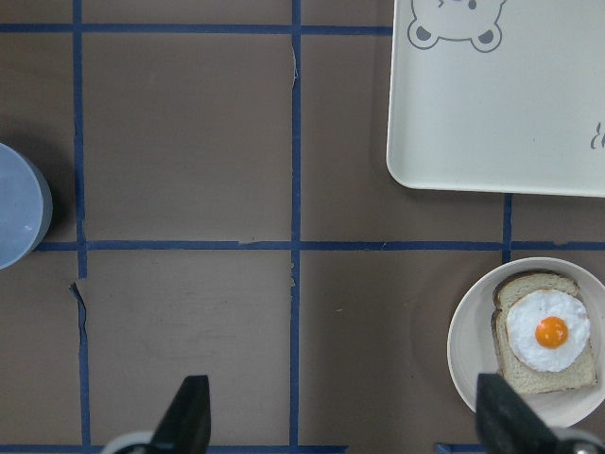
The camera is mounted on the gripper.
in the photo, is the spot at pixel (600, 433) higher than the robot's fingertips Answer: no
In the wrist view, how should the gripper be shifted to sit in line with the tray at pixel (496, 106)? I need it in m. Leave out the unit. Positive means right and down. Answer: (0.197, -0.155)
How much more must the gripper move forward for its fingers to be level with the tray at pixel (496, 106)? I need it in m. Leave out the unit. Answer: 0.347
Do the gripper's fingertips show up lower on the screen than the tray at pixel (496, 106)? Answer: yes
